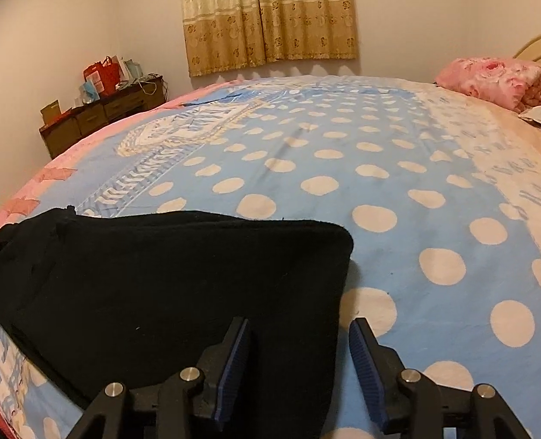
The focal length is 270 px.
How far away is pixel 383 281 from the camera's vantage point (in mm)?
133

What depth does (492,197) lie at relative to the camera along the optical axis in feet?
0.584

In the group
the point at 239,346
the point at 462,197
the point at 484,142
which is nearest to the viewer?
the point at 239,346

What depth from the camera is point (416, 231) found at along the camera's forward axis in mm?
158

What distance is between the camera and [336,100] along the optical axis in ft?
1.783

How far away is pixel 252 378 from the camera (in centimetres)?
9.5

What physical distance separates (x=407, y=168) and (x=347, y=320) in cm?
18.2

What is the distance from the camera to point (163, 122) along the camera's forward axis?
602 mm

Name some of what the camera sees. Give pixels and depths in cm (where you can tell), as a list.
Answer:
- pants (175,290): 13.5 cm
- pillows (498,79)

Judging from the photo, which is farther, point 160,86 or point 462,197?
point 160,86

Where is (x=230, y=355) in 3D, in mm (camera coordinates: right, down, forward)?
(-15, 48, 84)

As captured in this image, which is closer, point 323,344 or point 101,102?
point 323,344

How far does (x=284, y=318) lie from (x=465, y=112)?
65.9cm

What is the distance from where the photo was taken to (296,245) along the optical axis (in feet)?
0.460

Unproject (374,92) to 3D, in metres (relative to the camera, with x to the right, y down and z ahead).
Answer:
(0.279, -0.367, 0.644)

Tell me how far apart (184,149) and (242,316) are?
338 mm

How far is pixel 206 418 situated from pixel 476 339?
0.421ft

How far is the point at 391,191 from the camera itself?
200 mm
